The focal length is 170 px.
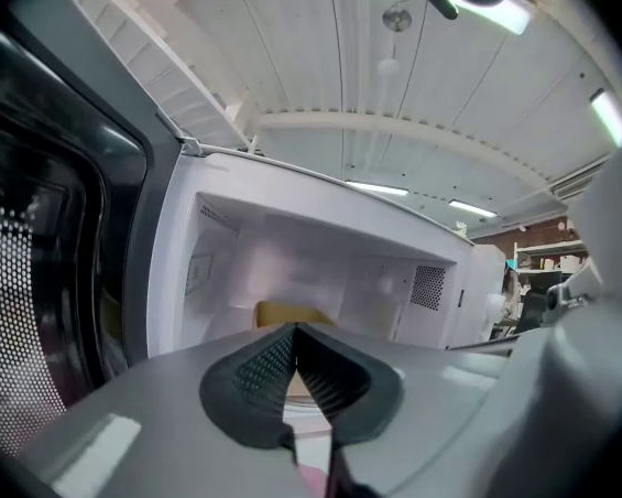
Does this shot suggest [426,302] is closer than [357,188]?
No

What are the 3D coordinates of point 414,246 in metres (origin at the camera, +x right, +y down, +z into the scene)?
(0.100, -0.002, 0.149)

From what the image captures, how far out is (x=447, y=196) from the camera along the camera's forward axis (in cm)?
321.7

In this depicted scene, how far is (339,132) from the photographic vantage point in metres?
2.245

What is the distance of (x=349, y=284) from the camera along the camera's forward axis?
0.396 meters

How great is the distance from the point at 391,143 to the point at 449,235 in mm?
2832

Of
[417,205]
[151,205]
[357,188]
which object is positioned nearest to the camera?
[151,205]

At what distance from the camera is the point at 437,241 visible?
0.525 feet

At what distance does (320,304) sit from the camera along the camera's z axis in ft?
1.329

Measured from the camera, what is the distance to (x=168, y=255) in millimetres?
85

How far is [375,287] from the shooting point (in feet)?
1.009

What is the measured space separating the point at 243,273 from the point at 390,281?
0.304m

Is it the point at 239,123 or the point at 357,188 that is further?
the point at 239,123

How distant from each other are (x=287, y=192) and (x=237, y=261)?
0.933ft

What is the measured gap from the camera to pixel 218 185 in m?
0.098

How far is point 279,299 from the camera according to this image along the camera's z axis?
38.3cm

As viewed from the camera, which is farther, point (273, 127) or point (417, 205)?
point (417, 205)

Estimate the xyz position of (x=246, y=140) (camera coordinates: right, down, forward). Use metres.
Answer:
(-0.579, -0.991, 1.281)

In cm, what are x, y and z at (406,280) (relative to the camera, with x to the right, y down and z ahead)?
(15.1, 5.0, 24.4)

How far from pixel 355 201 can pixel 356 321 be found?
0.291 m

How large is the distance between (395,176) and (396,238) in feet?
12.277

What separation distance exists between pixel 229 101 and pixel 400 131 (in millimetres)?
2210

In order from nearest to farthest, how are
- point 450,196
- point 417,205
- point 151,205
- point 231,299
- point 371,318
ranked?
point 151,205, point 371,318, point 231,299, point 450,196, point 417,205
